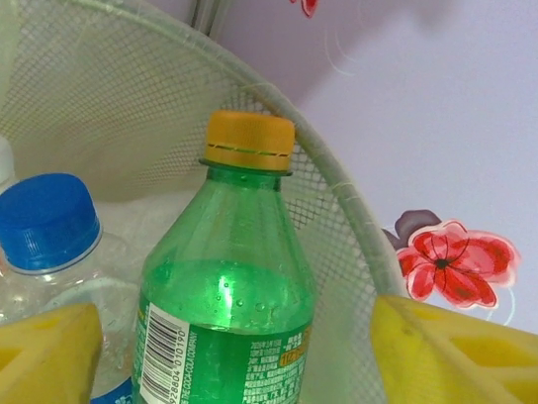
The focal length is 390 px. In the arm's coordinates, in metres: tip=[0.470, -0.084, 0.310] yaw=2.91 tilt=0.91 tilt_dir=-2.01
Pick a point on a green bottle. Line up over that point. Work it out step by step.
Green bottle: at (225, 295)
Going straight down, the gripper lands at: (218, 324)
Offset right in the picture ≈ 0.002 m
Offset up in the picture ≈ 0.008 m
Picture right, in the arm's axes = (cos(yaw), sin(yaw)) = (cos(2.91), sin(2.91)) = (-0.973, 0.230)
Picture up, in the arm's axes = (-sin(yaw), cos(yaw)) = (-0.230, -0.973)
Move = offset right · picture right + offset up · picture up = 0.002 · (-0.973, 0.230) + 0.008 · (-0.230, -0.973) = (-0.004, -0.007) m
Goal = tip + move = (0.470, -0.084) + (-0.004, -0.007) = (0.466, -0.091) m
Length of the move = √((-0.004)² + (-0.007)²) = 0.008 m
Lined up to begin with (within 0.02 m)? 0.008 < 0.02, so yes
